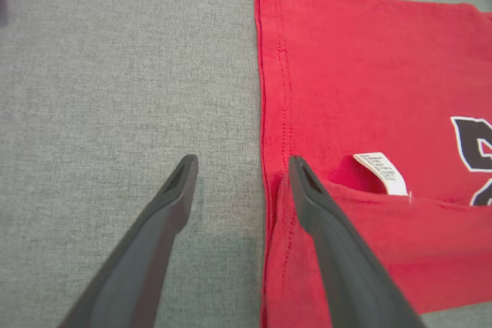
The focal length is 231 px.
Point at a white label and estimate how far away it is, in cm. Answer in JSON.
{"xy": [380, 173], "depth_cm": 13.7}
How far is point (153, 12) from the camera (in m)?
0.17
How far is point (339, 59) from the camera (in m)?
0.17
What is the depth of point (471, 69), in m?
0.18
